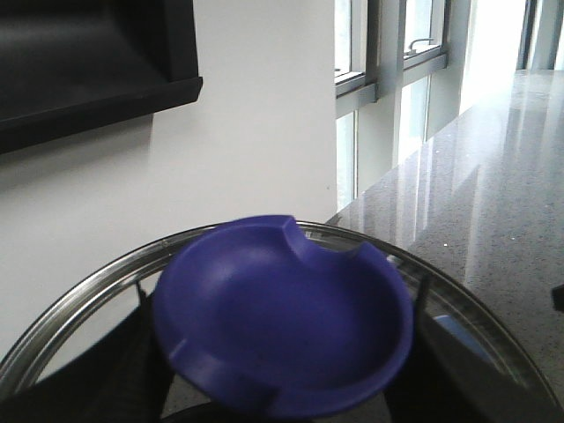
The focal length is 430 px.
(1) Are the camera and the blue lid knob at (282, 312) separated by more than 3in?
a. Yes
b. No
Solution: a. Yes
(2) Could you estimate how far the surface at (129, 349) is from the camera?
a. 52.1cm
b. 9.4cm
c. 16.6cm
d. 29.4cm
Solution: b. 9.4cm
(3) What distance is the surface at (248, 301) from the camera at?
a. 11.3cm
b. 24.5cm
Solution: a. 11.3cm
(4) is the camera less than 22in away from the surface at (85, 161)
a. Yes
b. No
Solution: a. Yes
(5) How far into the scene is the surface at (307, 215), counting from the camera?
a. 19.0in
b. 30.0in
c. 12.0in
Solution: b. 30.0in
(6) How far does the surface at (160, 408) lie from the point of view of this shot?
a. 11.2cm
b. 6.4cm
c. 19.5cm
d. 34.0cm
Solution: a. 11.2cm
